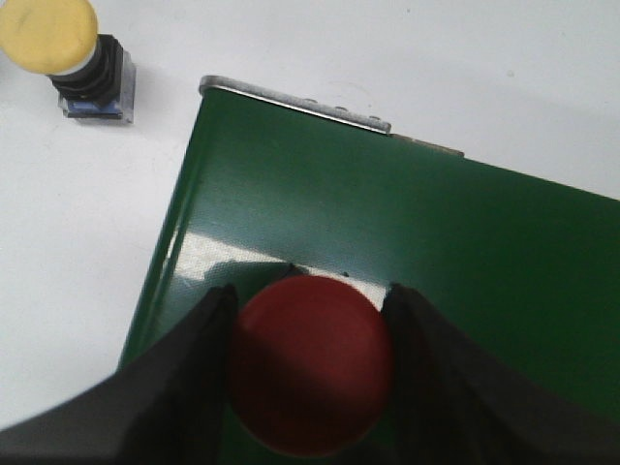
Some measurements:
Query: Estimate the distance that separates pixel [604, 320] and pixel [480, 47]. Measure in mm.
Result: 166 mm
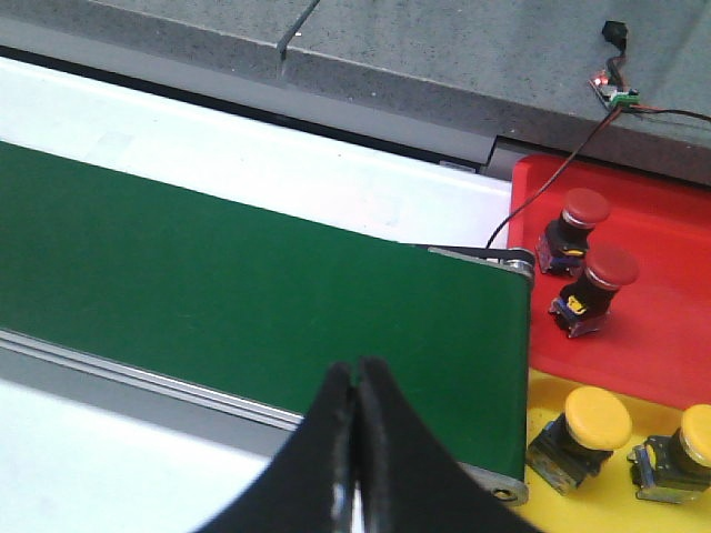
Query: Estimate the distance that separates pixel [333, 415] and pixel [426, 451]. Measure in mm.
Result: 17 mm
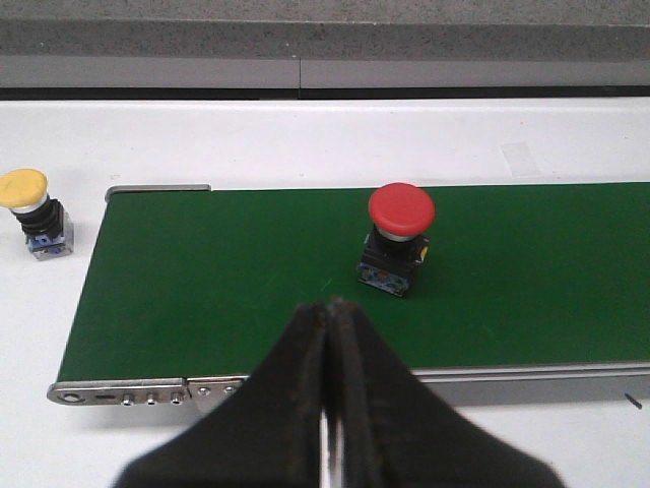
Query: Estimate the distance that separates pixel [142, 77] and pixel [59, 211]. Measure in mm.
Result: 196 mm
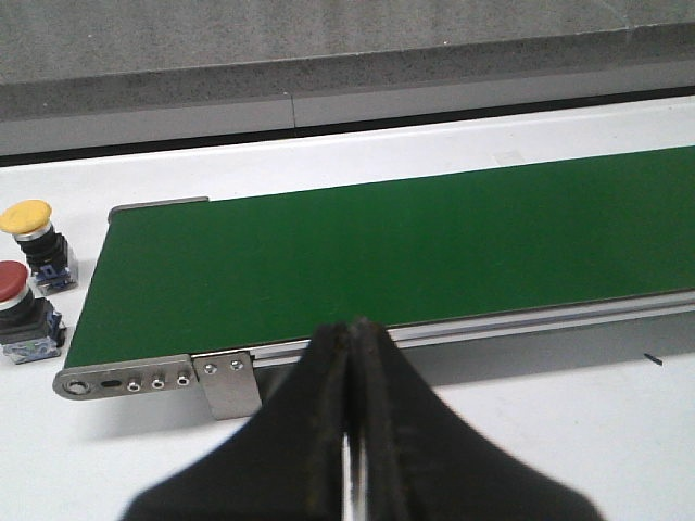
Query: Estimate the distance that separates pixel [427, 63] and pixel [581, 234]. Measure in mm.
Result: 285 mm
